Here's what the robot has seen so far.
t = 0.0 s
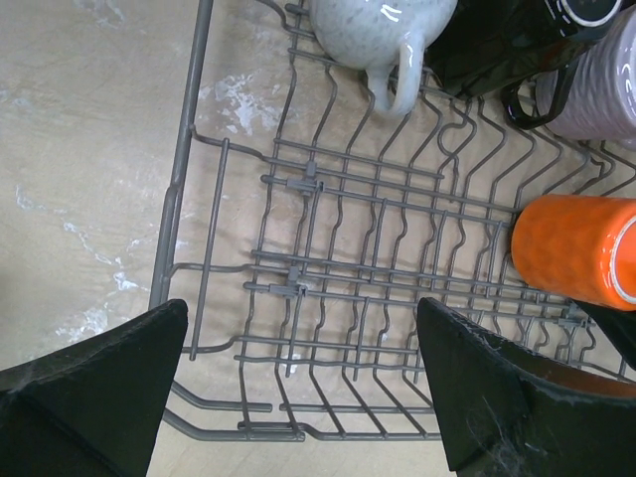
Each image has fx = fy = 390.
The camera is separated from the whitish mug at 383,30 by 23 cm.
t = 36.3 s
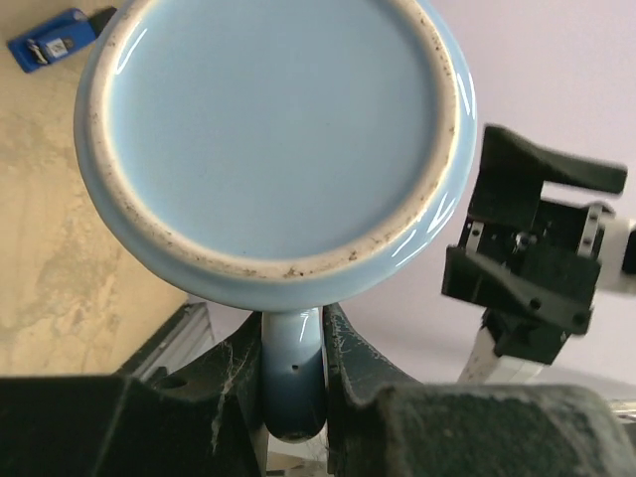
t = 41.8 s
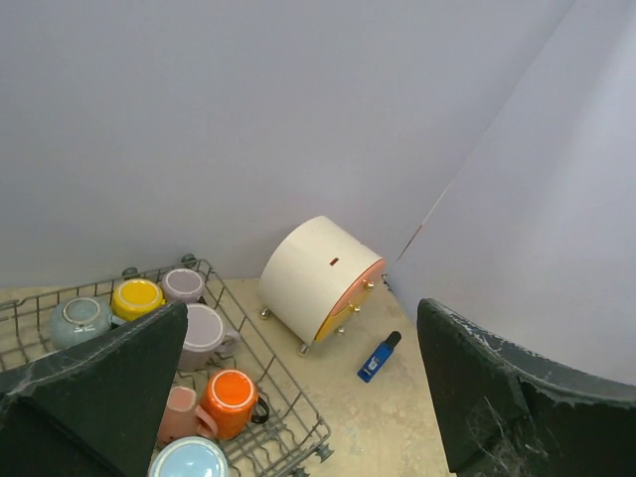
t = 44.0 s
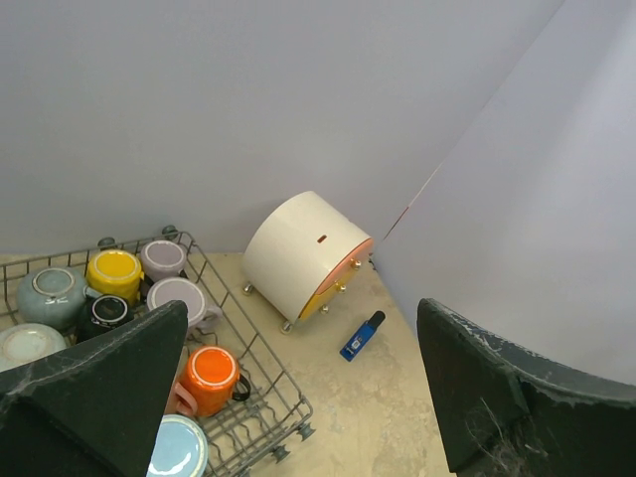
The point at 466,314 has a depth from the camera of 96 cm.
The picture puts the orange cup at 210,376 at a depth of 60 cm.
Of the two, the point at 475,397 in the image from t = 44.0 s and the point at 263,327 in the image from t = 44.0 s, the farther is the point at 263,327 in the image from t = 44.0 s.
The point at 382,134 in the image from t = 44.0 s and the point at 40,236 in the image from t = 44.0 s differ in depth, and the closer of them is the point at 40,236 in the image from t = 44.0 s.
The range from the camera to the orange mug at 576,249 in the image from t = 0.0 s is 29 cm.
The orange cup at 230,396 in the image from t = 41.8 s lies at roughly 62 cm from the camera.
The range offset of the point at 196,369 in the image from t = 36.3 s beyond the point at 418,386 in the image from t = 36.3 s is 5 cm.
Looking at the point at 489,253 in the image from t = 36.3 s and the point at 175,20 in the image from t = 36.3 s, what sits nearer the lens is the point at 175,20 in the image from t = 36.3 s.
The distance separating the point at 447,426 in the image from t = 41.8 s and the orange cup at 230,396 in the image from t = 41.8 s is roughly 57 cm.
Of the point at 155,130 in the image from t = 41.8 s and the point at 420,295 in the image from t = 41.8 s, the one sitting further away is the point at 420,295 in the image from t = 41.8 s.
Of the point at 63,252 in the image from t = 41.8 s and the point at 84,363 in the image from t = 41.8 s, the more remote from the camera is the point at 63,252 in the image from t = 41.8 s.
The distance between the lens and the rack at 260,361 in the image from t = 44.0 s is 77 cm.
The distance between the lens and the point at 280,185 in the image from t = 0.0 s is 31 cm.
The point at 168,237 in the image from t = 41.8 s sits 79 cm from the camera.
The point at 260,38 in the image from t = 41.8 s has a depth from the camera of 60 cm.
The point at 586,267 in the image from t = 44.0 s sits 75 cm from the camera.
